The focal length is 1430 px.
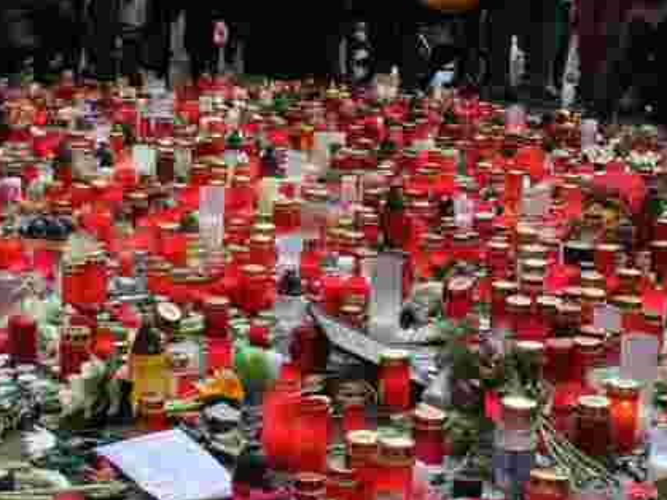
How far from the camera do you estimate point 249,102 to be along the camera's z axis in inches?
328

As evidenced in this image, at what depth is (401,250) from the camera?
5.01 meters

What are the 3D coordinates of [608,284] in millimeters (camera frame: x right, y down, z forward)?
(889, 110, 4601)

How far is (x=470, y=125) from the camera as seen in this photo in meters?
7.66

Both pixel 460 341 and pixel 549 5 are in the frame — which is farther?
pixel 549 5

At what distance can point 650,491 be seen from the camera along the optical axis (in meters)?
3.36

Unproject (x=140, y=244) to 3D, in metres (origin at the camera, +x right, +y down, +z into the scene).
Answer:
(-0.68, -0.02, 5.10)

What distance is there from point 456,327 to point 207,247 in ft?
4.38

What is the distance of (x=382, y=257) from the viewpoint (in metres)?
4.61

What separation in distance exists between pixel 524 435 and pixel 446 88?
7.10 meters

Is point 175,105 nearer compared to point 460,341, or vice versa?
point 460,341

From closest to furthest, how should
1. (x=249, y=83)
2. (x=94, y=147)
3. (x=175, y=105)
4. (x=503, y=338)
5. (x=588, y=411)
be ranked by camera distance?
1. (x=588, y=411)
2. (x=503, y=338)
3. (x=94, y=147)
4. (x=175, y=105)
5. (x=249, y=83)

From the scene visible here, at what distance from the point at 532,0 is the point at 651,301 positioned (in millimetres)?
5560

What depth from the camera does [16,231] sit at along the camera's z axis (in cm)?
516

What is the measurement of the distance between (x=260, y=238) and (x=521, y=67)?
680 centimetres

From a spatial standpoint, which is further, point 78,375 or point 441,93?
point 441,93

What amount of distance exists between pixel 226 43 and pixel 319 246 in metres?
5.74

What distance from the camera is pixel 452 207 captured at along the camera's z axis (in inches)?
220

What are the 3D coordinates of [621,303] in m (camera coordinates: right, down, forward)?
(0.87, 0.16, 4.33)

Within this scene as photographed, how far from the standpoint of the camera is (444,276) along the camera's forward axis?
4.87 metres

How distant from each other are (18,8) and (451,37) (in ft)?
10.1

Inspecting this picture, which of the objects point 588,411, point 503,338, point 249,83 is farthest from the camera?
point 249,83

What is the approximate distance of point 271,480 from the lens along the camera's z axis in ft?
10.7
